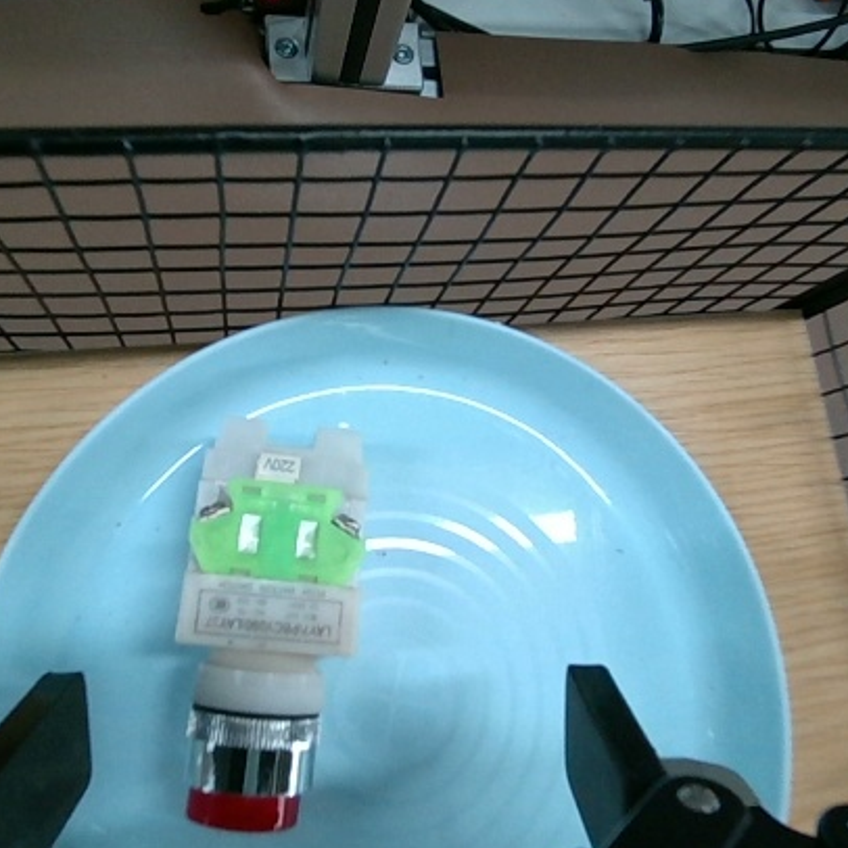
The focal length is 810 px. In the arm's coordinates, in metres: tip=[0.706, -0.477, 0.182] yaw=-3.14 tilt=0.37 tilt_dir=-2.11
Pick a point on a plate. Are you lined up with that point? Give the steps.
Plate: pixel (564, 539)
Spot straight below the gripper: (326, 681)
Error right in the image: about 0.064 m
Error up in the image: about 0.030 m
Image right, in the arm's axes = (cos(yaw), sin(yaw)) = (cos(-3.14), sin(-3.14)) = (-1.000, -0.002)
Image up, in the arm's axes = (-sin(yaw), cos(yaw)) = (0.002, -1.000)
Move = error right * image right + error up * image up = 0.064 * (-1.000, -0.002) + 0.030 * (0.002, -1.000) = (-0.064, -0.030) m
Goal = tip + move = (0.706, -0.477) + (-0.064, -0.030) = (0.642, -0.507) m
Distance to move = sqrt((-0.064)^2 + (-0.030)^2) = 0.071 m
Lined up (within 0.02 m)? 0.071 >= 0.02, so no
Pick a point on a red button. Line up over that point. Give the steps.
Red button: pixel (266, 604)
Spot straight below the gripper: (326, 681)
Error right in the image: about -0.013 m
Error up in the image: about 0.016 m
Image right, in the arm's axes = (cos(yaw), sin(yaw)) = (cos(-3.14), sin(-3.14)) = (-1.000, -0.002)
Image up, in the arm's axes = (-sin(yaw), cos(yaw)) = (0.002, -1.000)
Move = error right * image right + error up * image up = -0.013 * (-1.000, -0.002) + 0.016 * (0.002, -1.000) = (0.013, -0.016) m
Goal = tip + move = (0.706, -0.477) + (0.013, -0.016) = (0.719, -0.493) m
Distance to move = sqrt(0.013^2 + (-0.016)^2) = 0.021 m
Lined up to begin with (within 0.02 m)? 0.021 >= 0.02, so no
